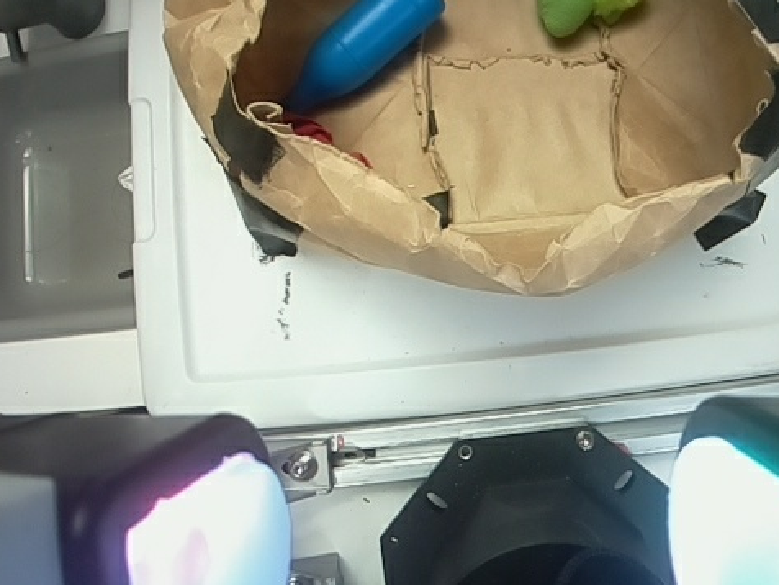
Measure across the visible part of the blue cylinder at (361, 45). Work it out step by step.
Real size ≈ 3.1 cm
Edge pixels: (339, 20), (381, 68)
Apparent size = √((381 - 339)² + (68 - 20)²) = 64 px
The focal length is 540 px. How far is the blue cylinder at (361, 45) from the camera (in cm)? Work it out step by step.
Depth = focal length × real size / apparent size = 540 × 3.1 / 64 = 26.2 cm
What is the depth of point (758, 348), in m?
0.277
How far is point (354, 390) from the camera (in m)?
0.279
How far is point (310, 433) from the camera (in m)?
0.280
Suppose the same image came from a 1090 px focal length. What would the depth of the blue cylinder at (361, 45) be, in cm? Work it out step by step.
Depth = focal length × real size / apparent size = 1090 × 3.1 / 64 = 52.8 cm
